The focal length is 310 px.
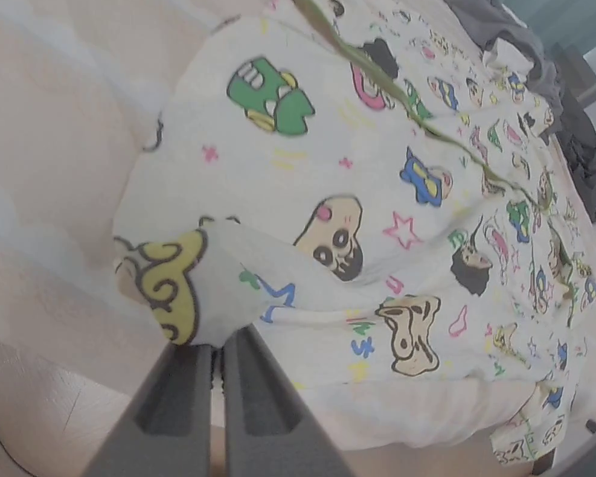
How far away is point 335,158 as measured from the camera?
164mm

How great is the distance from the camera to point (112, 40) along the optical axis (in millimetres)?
107

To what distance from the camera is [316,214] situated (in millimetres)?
152

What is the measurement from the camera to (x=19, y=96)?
79mm

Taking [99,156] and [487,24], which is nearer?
[99,156]

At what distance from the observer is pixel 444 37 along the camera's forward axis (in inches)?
14.83

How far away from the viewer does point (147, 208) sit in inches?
4.27

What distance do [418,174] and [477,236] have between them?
8.3cm

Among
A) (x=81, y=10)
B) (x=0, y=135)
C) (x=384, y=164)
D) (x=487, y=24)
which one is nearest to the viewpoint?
(x=0, y=135)

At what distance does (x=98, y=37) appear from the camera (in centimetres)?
10.3

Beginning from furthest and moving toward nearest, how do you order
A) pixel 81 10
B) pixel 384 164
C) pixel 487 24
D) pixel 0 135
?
1. pixel 487 24
2. pixel 384 164
3. pixel 81 10
4. pixel 0 135

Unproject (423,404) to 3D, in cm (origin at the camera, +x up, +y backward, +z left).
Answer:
(-10.6, -19.6, -8.2)

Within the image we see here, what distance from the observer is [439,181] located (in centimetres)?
21.3

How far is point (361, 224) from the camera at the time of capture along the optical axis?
0.167 metres

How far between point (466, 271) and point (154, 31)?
24.0 cm

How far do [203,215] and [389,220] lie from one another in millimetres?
106

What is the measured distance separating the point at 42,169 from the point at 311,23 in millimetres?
192

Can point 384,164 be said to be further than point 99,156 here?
Yes

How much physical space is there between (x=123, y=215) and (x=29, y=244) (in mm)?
36

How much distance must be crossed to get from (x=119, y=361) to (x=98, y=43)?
0.466 feet

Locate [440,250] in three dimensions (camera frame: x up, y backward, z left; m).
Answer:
(-0.010, -0.195, -0.087)

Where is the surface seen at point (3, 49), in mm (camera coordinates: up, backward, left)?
(72, -75, 119)
